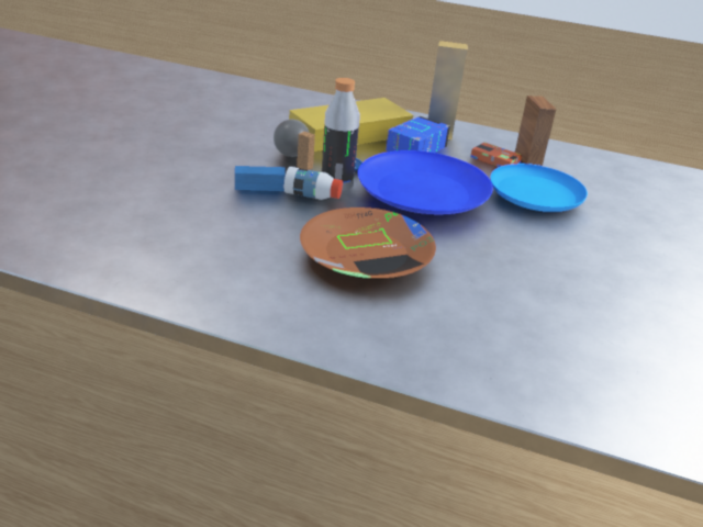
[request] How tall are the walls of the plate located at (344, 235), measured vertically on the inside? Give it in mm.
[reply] About 19 mm
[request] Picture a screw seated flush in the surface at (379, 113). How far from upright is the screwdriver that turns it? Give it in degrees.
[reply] About 1 deg
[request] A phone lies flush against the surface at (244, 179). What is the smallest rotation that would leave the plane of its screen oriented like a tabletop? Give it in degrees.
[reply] About 89 deg
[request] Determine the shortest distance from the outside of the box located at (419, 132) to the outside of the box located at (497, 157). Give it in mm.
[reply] About 58 mm
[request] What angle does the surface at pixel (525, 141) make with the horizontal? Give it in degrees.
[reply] About 90 deg
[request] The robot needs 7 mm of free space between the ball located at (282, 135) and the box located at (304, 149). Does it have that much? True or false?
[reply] True
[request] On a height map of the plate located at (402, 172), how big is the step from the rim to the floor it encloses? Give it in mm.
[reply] About 24 mm
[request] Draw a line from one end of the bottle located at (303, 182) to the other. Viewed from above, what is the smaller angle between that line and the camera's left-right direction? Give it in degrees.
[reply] About 14 deg
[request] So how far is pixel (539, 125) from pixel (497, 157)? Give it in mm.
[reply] About 95 mm
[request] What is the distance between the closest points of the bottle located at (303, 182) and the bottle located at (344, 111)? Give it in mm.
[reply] About 13 mm
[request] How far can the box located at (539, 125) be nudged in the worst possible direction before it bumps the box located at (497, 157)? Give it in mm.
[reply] About 7 mm
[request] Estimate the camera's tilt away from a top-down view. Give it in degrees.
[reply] About 58 deg
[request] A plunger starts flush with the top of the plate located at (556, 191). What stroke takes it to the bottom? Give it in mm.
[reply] About 16 mm
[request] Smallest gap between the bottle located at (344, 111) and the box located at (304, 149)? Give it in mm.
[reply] About 38 mm
